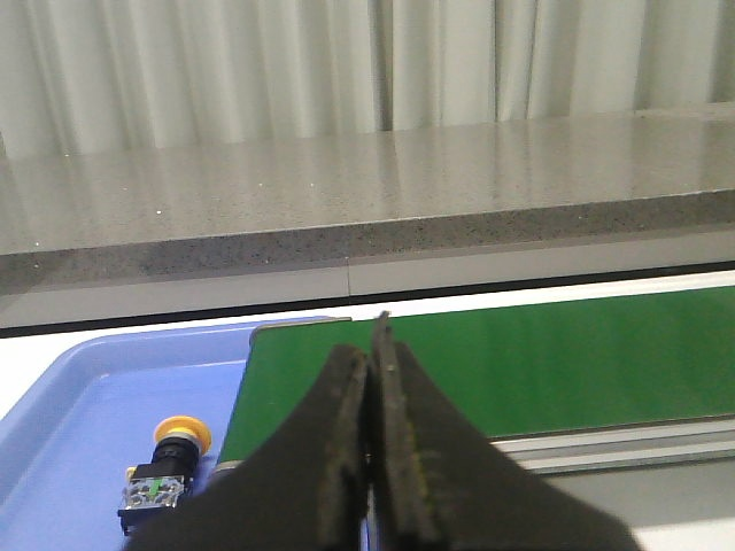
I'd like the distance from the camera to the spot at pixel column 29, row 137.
1131 mm.

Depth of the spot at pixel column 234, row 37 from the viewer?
1134 mm.

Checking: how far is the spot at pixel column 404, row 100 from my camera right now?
1186 mm.

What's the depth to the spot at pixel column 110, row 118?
1181 mm.

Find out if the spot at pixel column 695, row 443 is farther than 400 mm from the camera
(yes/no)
No.

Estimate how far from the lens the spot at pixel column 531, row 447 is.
305 mm.

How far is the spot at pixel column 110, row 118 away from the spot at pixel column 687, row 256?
1083 mm.

